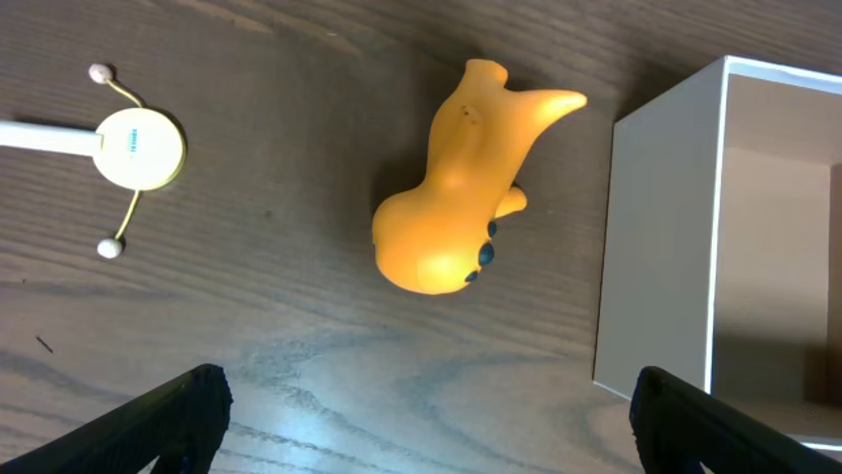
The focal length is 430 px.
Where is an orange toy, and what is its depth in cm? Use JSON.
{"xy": [434, 224], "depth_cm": 22.3}
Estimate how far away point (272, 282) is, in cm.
27.1
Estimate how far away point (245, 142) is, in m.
0.276
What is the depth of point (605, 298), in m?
0.294
